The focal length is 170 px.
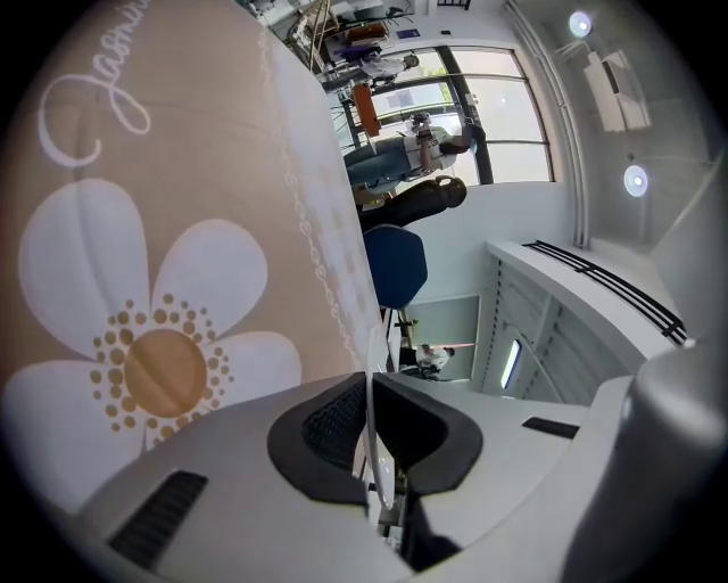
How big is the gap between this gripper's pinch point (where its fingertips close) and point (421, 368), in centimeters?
314.2

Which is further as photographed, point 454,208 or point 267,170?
point 454,208

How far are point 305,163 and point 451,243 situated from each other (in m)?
3.548

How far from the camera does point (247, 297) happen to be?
0.300 ft

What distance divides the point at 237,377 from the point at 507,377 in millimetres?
3627

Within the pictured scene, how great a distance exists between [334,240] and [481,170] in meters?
4.010

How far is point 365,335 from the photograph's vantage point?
0.285 metres

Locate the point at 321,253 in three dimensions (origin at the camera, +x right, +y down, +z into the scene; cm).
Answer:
(-4.9, -4.1, 18.5)

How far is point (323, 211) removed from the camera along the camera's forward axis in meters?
0.199

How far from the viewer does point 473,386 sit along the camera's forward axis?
4580mm

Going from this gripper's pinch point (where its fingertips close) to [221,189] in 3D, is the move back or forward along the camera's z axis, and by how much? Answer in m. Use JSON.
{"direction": "back", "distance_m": 0.035}

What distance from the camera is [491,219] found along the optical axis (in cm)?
275.7

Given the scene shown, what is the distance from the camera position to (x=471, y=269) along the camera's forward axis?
3245mm

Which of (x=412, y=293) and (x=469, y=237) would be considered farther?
(x=469, y=237)

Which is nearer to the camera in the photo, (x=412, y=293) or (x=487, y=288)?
(x=412, y=293)

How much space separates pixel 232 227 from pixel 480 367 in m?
5.831

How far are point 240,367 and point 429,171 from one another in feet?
5.243

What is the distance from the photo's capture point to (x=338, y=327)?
7.85 inches

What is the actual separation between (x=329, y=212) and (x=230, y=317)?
0.593 ft

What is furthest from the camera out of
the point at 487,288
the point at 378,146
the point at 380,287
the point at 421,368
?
the point at 487,288

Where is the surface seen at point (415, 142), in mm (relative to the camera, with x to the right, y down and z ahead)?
(379, -1112, 1036)

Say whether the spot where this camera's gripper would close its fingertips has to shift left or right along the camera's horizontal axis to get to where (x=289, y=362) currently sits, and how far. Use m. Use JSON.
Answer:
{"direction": "left", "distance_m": 0.064}

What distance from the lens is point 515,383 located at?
221.5 cm

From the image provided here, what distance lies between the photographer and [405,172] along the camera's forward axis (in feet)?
4.080

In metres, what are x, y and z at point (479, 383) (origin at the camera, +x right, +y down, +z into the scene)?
(3.622, 2.978, 4.482)

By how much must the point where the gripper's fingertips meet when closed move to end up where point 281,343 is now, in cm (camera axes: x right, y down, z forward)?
(-6.8, -1.5, 0.2)

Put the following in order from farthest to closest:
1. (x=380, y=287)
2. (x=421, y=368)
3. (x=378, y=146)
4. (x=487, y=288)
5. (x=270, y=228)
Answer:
(x=487, y=288) → (x=421, y=368) → (x=378, y=146) → (x=380, y=287) → (x=270, y=228)
